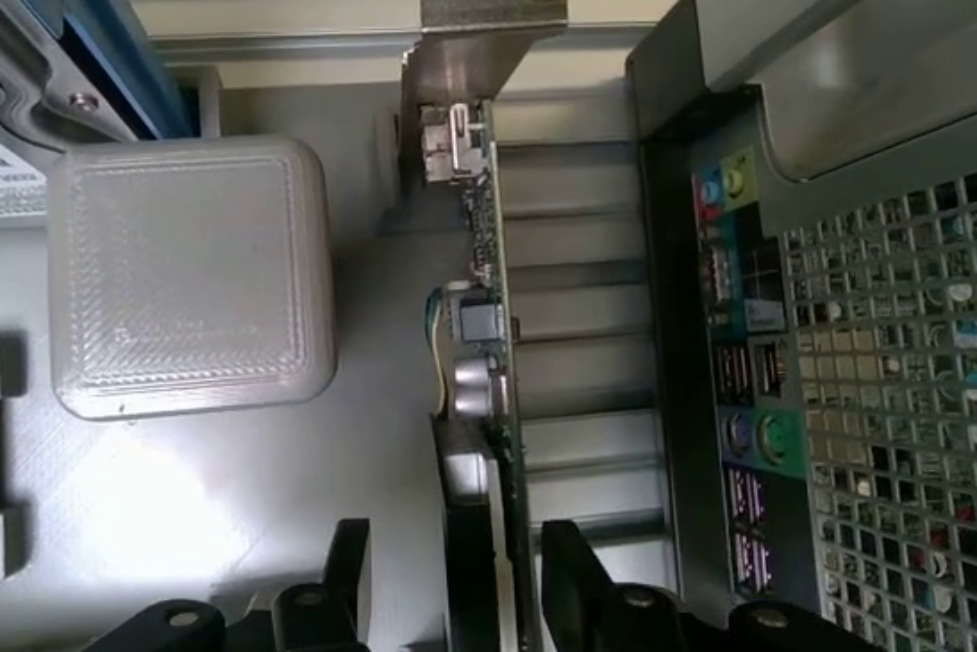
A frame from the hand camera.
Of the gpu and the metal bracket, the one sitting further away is the gpu.
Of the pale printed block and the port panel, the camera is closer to the pale printed block.
